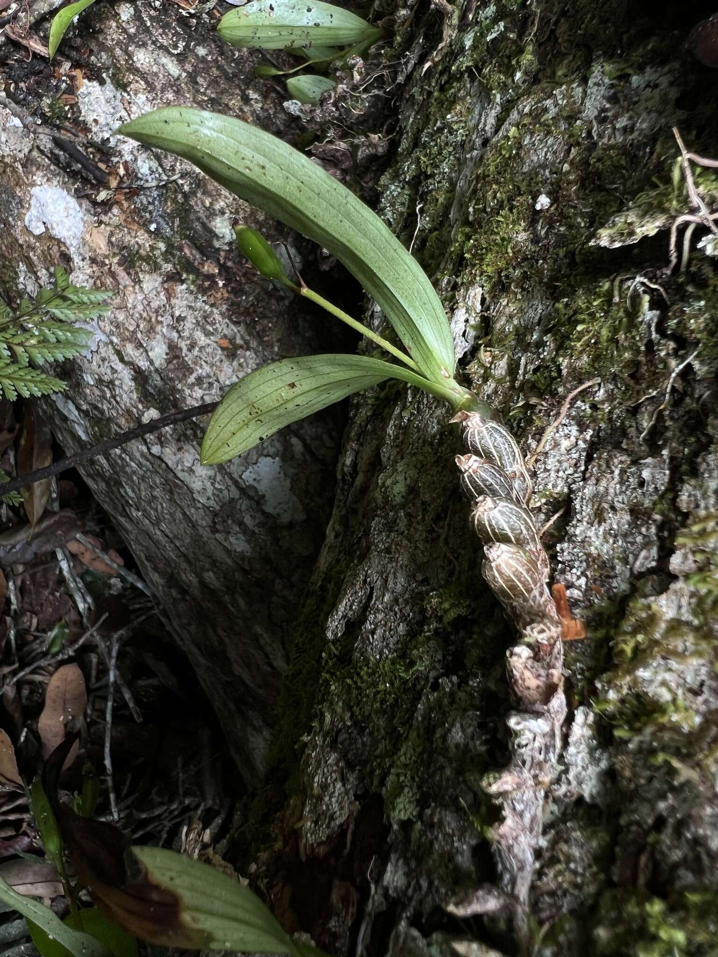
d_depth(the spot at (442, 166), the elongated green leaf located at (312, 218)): 5.3cm.
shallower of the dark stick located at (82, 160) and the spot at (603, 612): The spot at (603, 612).
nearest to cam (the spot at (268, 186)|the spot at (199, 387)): The spot at (268, 186).
